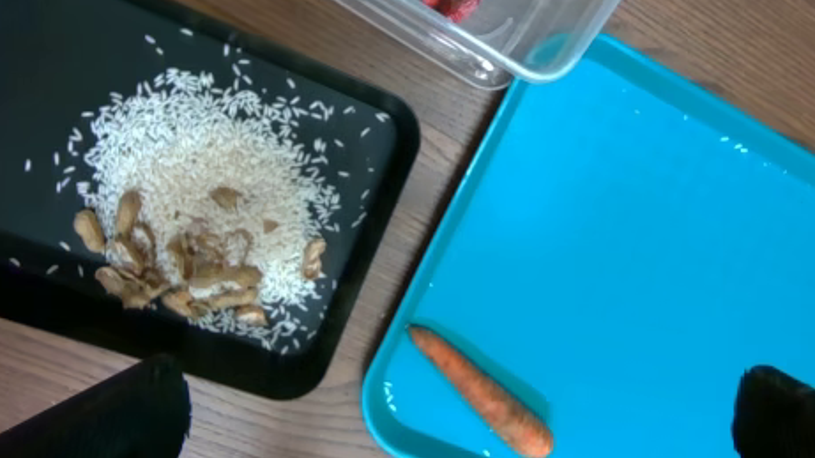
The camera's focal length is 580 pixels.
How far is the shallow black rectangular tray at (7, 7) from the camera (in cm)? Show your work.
Physical size ≈ 19.5 cm
Edges: (36, 326), (171, 1)
Apparent size = √((171 - 36)² + (326 - 1)²) = 352 px
Depth = focal length · physical size / apparent size = 580 · 19.5 / 352 = 32.1 cm
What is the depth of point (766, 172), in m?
0.409
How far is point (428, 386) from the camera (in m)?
0.383
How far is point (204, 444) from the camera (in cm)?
36.3
